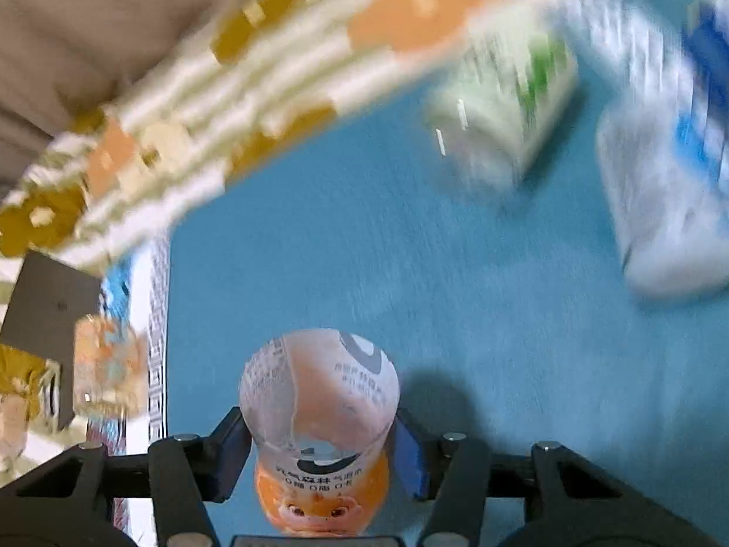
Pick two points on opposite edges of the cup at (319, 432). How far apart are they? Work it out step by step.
Actual span ≈ 3.8 cm
Opposite edges: (251, 432), (387, 432)
Apparent span = 387 − 251 = 136 px
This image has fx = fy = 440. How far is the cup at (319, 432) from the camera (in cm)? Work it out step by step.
Distance from the camera = focal length × actual span / apparent span = 440 × 3.8 / 136 = 12.3 cm
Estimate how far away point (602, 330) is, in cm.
17.6
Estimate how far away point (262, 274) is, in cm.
31.7
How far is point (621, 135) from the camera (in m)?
0.140
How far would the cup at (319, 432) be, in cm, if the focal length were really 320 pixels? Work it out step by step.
Distance from the camera = focal length × actual span / apparent span = 320 × 3.8 / 136 = 8.9 cm
